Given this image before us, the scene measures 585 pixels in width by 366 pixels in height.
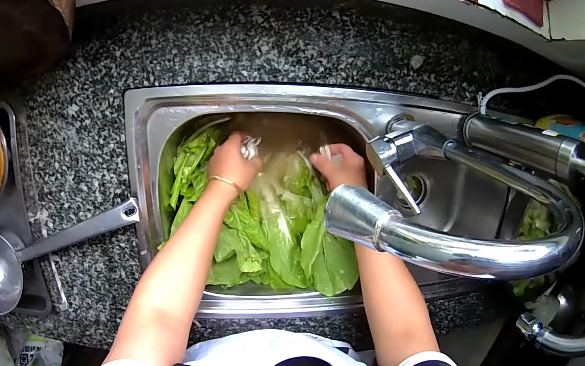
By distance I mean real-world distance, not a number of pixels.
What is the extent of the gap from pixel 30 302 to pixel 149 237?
0.300 meters

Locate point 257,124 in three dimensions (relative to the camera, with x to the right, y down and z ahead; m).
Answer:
(-0.058, -0.099, 0.517)

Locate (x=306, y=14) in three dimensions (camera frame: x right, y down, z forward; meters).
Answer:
(0.023, -0.224, 0.372)

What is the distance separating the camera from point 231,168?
46.0 cm

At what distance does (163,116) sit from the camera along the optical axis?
399mm

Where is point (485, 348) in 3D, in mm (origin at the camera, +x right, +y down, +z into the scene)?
(681, 549, 803)

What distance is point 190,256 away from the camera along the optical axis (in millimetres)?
368

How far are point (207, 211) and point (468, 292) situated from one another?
0.546m

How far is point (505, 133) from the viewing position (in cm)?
35.5

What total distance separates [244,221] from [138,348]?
0.286 metres

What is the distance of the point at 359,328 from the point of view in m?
0.529

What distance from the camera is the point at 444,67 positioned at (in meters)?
0.419

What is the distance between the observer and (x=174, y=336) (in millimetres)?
308

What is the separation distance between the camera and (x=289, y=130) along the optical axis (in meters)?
0.531

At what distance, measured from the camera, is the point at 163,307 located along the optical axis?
0.313 m
